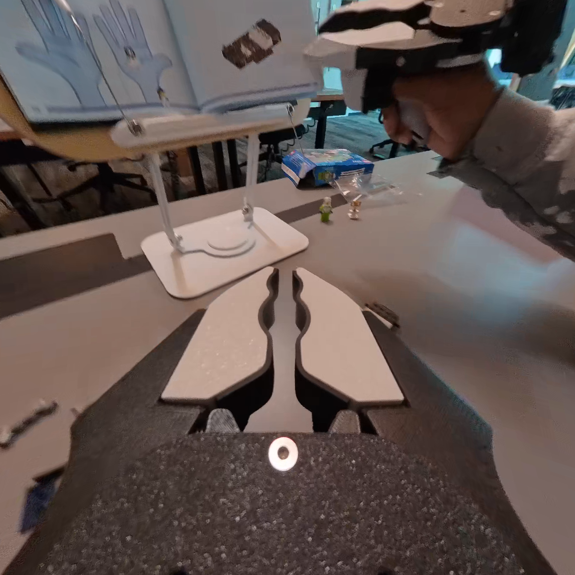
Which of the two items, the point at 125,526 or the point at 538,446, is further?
the point at 538,446

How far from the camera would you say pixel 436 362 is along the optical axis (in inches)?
9.65

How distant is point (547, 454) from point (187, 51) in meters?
0.460

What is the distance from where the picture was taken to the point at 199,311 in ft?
0.304

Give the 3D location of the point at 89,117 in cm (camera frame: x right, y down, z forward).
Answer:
(-15.5, -13.2, 18.8)

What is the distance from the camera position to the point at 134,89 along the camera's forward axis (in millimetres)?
202

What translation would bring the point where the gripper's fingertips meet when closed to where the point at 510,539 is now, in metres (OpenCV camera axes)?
(0.040, 0.053, -0.101)

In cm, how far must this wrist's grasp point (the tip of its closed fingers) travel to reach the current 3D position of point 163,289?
22.6

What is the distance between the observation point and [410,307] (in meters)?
0.300

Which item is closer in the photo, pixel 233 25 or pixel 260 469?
pixel 260 469

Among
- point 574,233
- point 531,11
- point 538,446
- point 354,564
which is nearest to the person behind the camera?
point 354,564

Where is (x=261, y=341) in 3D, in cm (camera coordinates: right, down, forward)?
(-0.9, 1.8, 8.0)

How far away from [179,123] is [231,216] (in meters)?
0.220

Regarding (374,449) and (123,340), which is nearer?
(374,449)

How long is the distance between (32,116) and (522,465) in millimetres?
440

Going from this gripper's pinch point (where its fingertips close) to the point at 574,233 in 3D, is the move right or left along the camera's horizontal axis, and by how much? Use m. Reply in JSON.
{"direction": "right", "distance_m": 0.258}

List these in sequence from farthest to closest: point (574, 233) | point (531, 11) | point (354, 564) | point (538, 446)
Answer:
point (574, 233) → point (538, 446) → point (531, 11) → point (354, 564)

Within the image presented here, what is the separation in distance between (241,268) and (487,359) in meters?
0.303

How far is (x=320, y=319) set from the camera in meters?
0.090

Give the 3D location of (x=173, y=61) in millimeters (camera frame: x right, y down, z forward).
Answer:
(-104, -205, 219)

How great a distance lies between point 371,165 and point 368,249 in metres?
0.309

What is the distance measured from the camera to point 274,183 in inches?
22.91

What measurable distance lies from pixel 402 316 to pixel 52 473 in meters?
0.337

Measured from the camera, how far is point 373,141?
390.8cm

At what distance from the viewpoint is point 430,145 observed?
9.80 inches

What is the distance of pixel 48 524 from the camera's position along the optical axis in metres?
0.042

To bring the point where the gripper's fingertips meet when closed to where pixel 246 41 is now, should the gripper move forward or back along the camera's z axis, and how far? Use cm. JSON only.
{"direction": "forward", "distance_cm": 8.9}
